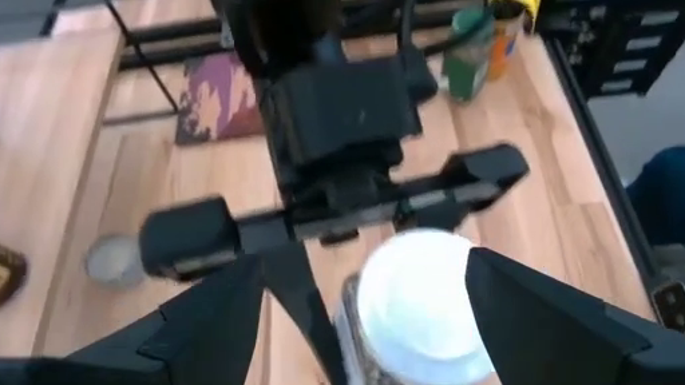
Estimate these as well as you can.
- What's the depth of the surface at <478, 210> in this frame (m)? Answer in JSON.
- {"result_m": 0.250}
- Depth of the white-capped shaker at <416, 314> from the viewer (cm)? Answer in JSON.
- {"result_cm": 11.7}
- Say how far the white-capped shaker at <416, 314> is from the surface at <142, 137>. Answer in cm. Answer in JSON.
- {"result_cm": 55.6}
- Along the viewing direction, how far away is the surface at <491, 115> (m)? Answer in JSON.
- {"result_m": 0.540}
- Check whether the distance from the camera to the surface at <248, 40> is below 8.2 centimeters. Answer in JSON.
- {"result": false}
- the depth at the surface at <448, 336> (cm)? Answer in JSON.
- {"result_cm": 11.5}
